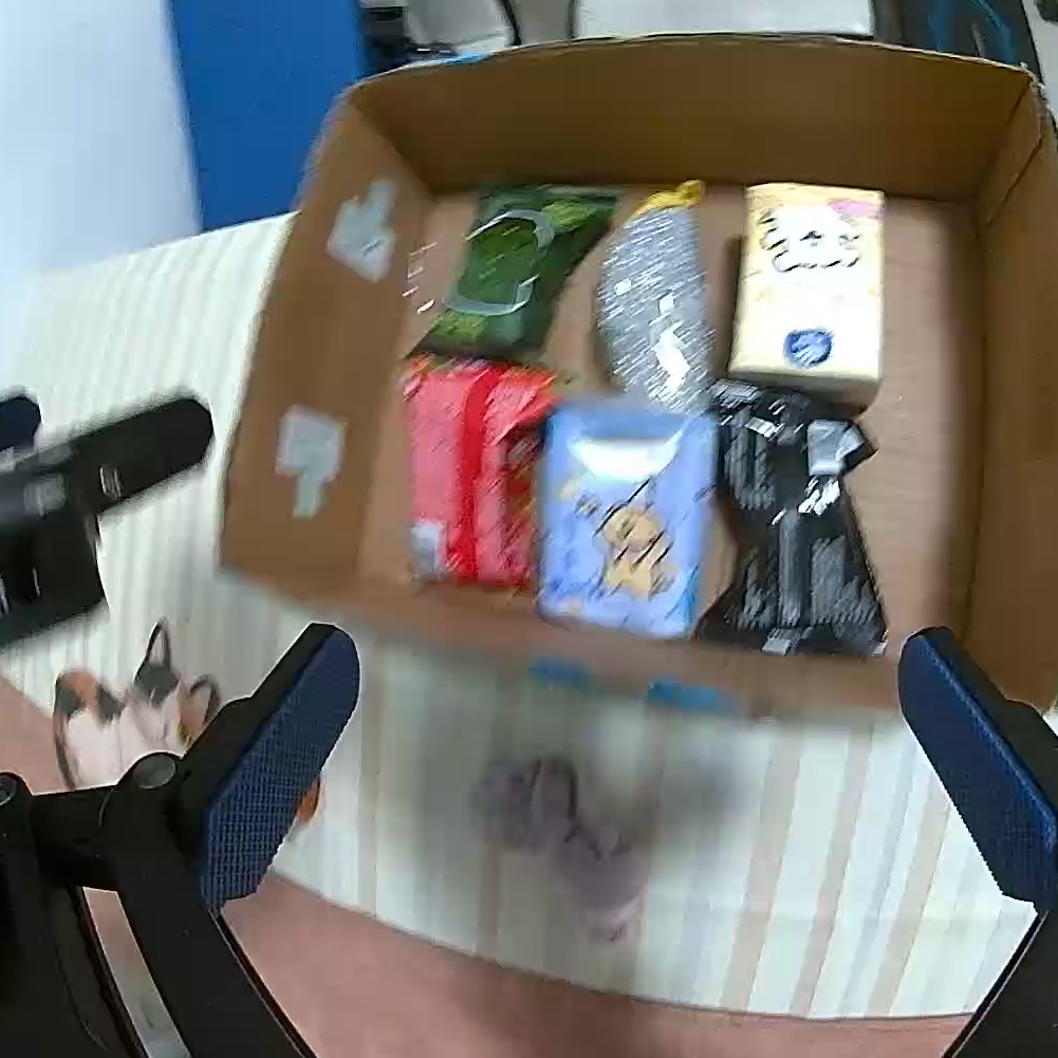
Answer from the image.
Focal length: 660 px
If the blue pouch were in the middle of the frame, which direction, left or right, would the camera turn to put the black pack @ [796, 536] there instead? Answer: right
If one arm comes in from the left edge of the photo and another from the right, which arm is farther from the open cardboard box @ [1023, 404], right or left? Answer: left
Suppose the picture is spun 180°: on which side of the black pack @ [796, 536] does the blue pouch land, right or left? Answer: right
